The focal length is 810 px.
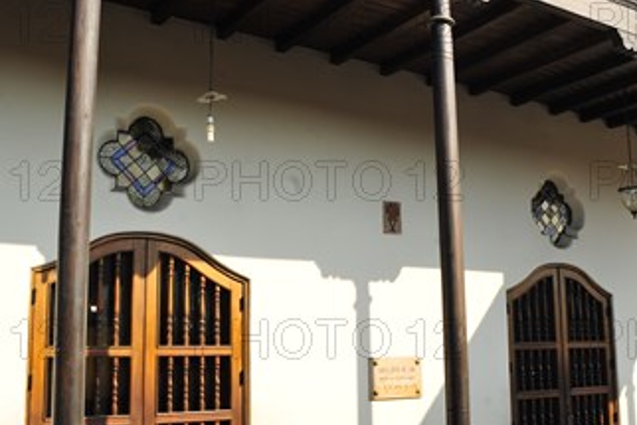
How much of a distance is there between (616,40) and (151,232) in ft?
14.0

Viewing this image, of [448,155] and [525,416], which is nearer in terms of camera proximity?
[448,155]

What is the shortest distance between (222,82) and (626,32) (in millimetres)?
3549

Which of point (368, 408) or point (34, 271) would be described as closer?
point (34, 271)

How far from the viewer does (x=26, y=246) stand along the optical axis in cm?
613

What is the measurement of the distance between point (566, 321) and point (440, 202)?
4240 mm

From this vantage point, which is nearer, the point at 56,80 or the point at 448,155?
the point at 448,155

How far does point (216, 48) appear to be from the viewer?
287 inches

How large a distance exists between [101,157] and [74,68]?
2363 millimetres

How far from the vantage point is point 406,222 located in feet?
26.1

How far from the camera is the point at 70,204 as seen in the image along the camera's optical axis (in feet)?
13.4

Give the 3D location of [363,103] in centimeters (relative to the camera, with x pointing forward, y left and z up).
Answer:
(799, -45, 107)

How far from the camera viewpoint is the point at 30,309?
6.07 metres

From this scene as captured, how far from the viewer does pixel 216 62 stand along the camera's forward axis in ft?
23.8

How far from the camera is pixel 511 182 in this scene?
29.1 feet

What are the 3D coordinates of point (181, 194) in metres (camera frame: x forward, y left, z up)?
(6.84, 1.13, 0.14)

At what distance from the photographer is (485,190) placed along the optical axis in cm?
863

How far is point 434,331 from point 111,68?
3.85 m

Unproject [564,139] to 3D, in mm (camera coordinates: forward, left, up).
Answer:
(9504, -2956, 879)

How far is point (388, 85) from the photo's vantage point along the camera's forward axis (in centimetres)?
822

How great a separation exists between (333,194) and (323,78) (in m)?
1.15

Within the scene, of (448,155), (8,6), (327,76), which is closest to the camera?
(448,155)

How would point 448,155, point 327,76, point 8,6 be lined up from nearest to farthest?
point 448,155
point 8,6
point 327,76
